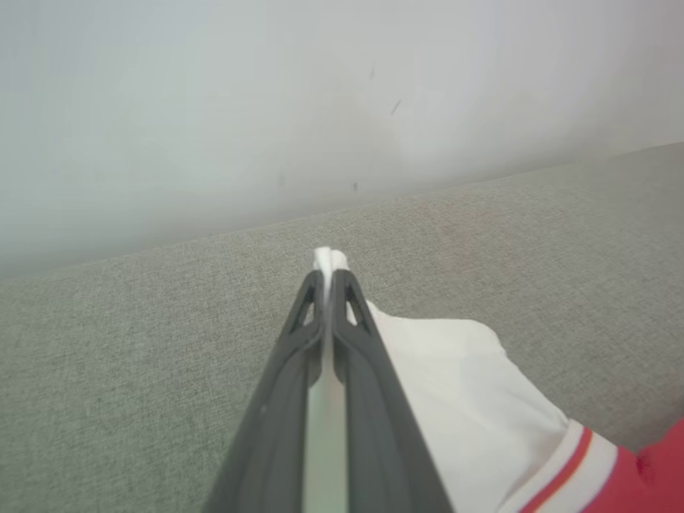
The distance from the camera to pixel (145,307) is 175 millimetres.
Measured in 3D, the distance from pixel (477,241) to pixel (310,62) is 209 millimetres.
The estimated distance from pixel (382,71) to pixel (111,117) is 244 millimetres.
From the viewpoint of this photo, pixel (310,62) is 306 millimetres away.
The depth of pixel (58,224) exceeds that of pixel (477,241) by 45 millimetres.
